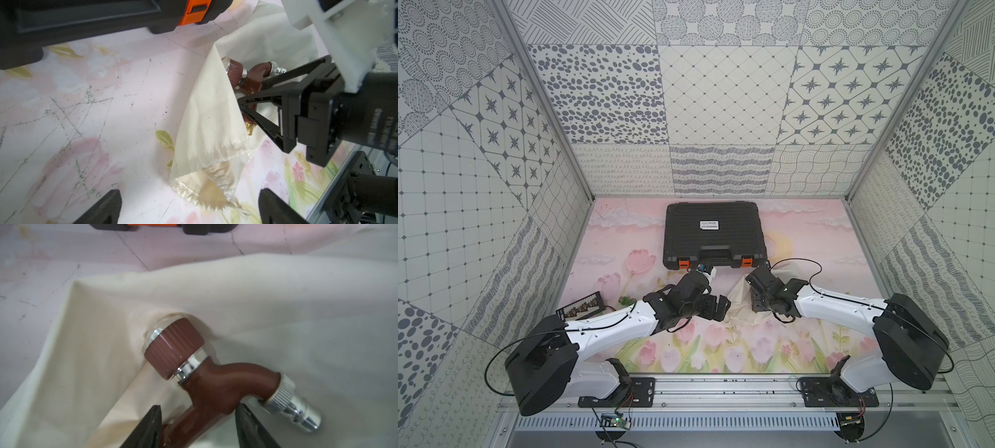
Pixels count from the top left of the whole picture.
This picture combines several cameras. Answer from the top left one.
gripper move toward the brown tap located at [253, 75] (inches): 3.5 right, 1.6 up, 5.6 forward
